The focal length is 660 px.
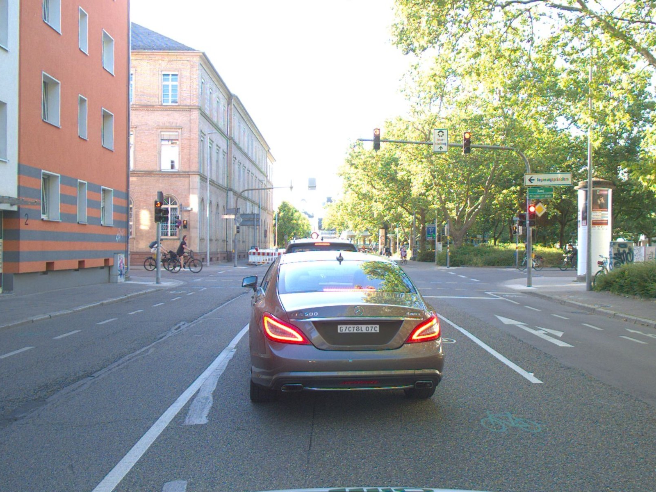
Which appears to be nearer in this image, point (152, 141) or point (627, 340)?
point (627, 340)

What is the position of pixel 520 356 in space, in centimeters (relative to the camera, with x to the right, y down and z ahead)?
(274, 149, 936)

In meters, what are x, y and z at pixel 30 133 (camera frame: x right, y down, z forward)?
(-8.27, -2.98, 18.60)

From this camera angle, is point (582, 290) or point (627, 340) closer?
point (627, 340)

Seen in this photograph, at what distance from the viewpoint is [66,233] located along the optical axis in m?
21.1

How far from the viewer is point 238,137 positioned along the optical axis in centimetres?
6105

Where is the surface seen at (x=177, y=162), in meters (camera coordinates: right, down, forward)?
(-10.13, -5.33, 44.92)

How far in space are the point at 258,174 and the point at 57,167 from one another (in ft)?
186

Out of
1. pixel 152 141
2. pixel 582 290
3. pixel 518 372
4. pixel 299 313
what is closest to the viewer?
pixel 299 313

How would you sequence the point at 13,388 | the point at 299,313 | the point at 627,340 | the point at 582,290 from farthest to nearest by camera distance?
the point at 582,290
the point at 627,340
the point at 13,388
the point at 299,313

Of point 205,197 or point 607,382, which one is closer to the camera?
point 607,382

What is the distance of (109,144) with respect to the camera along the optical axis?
25.7 m

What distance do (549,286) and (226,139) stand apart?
118ft

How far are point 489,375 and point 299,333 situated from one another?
3.15 m

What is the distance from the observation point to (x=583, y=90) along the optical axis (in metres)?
21.6

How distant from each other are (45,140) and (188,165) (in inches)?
982

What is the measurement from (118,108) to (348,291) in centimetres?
2282

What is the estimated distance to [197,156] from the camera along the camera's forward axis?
146ft

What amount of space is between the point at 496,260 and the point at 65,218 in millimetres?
34143

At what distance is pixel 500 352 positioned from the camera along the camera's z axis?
961cm

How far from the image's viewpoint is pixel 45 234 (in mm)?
19537

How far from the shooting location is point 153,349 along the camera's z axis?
10.1 meters

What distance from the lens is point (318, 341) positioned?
5640 millimetres
